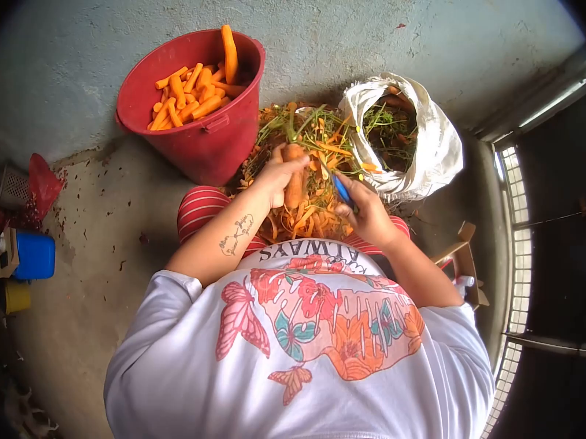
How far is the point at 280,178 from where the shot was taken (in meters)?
0.396

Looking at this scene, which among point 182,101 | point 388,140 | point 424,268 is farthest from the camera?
point 388,140

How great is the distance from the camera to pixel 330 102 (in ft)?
3.349

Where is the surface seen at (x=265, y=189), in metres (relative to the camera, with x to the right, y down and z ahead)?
(-0.048, -0.053, 0.388)

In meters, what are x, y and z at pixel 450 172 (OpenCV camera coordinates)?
(0.550, -0.166, 0.632)

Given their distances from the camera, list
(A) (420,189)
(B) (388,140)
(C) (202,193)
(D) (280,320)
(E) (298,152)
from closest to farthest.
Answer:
1. (D) (280,320)
2. (E) (298,152)
3. (C) (202,193)
4. (A) (420,189)
5. (B) (388,140)

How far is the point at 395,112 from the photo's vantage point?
0.761m

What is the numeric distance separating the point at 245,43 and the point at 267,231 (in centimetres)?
66.9

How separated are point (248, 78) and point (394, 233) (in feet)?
2.023

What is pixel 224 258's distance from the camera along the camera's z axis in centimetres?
34.9

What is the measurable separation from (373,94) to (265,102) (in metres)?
0.533

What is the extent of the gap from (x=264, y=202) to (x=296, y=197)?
6.4 cm

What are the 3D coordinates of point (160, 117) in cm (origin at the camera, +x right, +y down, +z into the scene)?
(-43.2, -33.6, 58.7)

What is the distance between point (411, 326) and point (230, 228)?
11.94 inches

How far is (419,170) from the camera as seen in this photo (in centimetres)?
61.8

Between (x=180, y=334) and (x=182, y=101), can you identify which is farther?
(x=182, y=101)

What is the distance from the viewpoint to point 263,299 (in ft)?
0.809

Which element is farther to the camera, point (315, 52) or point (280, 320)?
point (315, 52)

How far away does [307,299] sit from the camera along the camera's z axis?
256 millimetres

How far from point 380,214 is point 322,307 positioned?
0.650 ft

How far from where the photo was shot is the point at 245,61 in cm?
59.5

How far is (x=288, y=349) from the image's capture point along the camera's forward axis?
0.659 feet

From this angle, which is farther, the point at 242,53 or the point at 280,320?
the point at 242,53
